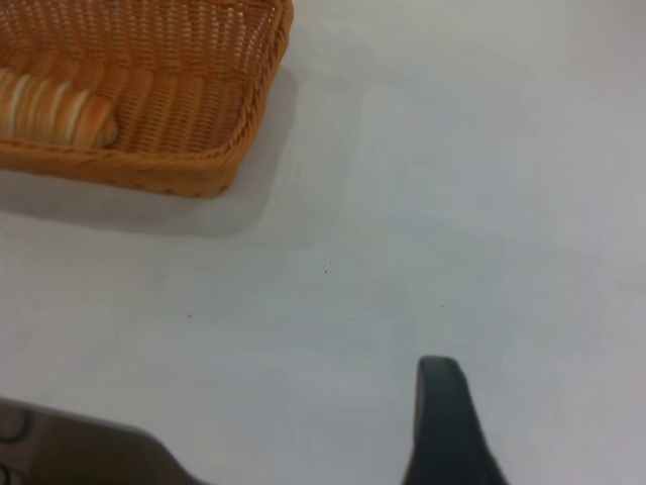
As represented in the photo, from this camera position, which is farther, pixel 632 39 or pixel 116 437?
pixel 632 39

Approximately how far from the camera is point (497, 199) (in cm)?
52.0

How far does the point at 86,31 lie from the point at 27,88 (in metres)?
0.109

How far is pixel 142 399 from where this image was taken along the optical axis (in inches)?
16.65

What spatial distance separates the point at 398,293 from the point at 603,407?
0.162 m

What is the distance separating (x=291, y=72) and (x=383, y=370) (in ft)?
0.994

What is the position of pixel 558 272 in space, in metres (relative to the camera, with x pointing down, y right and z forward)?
(0.020, 0.189, 0.486)

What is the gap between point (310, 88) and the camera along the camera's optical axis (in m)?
0.578

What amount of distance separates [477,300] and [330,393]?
0.136m

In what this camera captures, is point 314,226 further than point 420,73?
No

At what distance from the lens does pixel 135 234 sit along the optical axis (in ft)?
1.605

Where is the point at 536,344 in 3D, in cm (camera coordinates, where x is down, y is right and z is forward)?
(7.2, 16.1, 45.5)

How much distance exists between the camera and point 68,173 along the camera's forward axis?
45.7cm

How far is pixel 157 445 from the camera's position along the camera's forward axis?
0.409 m

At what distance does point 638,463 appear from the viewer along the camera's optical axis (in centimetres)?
41.5

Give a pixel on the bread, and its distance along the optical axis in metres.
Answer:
[57, 109], 0.474 metres

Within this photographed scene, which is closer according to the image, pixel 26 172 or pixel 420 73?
pixel 26 172

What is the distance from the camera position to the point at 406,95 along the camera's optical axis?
577mm

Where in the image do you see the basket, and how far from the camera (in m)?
(202,121), 0.535 m
